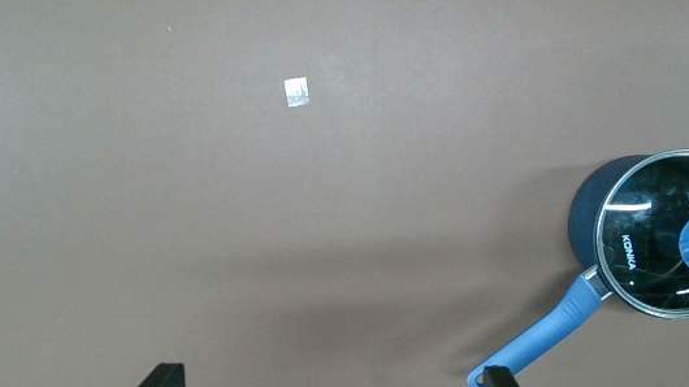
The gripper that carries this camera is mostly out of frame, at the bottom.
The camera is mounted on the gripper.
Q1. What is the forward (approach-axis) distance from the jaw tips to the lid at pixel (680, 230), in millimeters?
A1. 314 mm

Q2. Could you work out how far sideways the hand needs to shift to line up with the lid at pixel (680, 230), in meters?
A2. 0.308 m to the right

